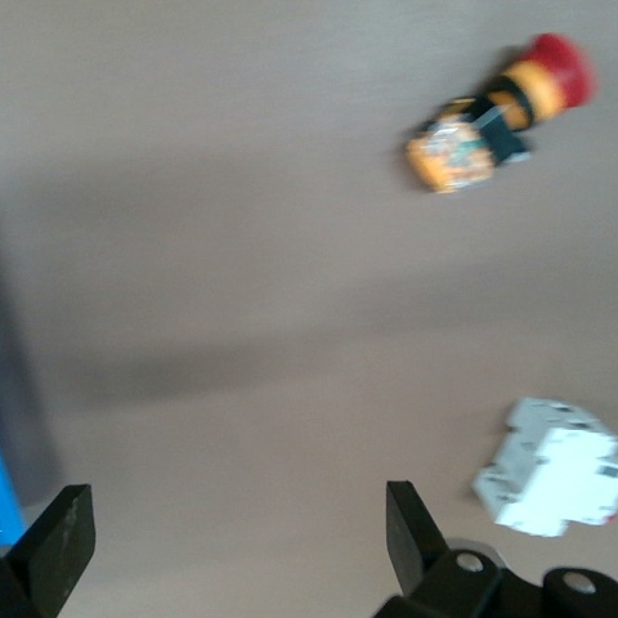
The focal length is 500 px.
**To tow the white breaker toward the nearer side edge of the picture, do you pull it right? Return JSON.**
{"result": "yes"}

**Within the frame, could more equal-width items be lined up side by side to the right of the white breaker than to its left? Return JSON.**
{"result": "no"}

